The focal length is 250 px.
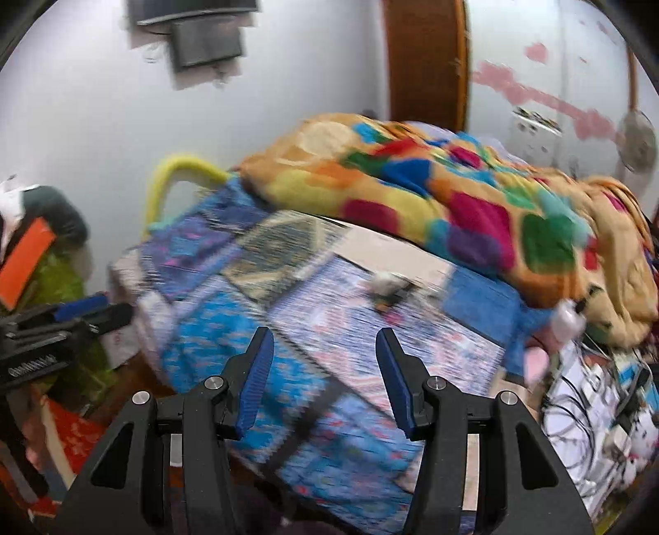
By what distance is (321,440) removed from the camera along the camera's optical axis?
0.874 ft

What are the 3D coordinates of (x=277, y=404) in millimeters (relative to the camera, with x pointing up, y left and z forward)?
(-173, 58, 299)

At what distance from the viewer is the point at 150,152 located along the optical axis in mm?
916

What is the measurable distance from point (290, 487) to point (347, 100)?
255.6 cm

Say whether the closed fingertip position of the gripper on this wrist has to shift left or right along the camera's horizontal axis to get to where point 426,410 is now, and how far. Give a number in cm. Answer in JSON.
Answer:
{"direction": "right", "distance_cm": 3.2}

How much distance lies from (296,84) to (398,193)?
1.521 meters

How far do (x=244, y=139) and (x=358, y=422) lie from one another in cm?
155.6

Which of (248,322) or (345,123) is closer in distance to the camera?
(248,322)

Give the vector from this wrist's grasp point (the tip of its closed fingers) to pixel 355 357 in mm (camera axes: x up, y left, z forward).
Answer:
(-74, -43, 190)

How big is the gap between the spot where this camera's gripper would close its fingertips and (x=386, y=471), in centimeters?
22.0

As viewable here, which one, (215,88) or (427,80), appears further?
(427,80)

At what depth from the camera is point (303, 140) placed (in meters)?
0.728

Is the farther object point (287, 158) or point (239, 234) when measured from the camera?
point (287, 158)

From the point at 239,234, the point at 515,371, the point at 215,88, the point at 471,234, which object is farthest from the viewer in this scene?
the point at 215,88

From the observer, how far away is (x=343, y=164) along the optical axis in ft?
2.100

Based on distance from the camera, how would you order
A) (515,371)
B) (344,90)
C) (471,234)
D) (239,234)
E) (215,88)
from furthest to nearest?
(344,90) > (215,88) > (239,234) > (471,234) > (515,371)

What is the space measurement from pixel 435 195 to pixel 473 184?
3.54 inches

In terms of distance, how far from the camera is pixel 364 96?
6.949 ft

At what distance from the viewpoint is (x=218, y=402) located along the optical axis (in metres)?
0.070

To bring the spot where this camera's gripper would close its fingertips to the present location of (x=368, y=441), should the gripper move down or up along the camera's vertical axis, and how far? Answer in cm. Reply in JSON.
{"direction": "down", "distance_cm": 15.5}

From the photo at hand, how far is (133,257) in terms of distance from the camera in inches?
20.14

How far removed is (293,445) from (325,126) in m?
0.849

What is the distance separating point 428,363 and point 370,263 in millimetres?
201

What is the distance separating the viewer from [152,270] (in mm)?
437

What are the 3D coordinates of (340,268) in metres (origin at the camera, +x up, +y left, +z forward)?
(0.007, -0.032, 0.435)

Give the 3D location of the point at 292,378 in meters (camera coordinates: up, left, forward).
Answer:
(-0.137, 0.038, 0.307)

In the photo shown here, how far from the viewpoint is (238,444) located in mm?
320
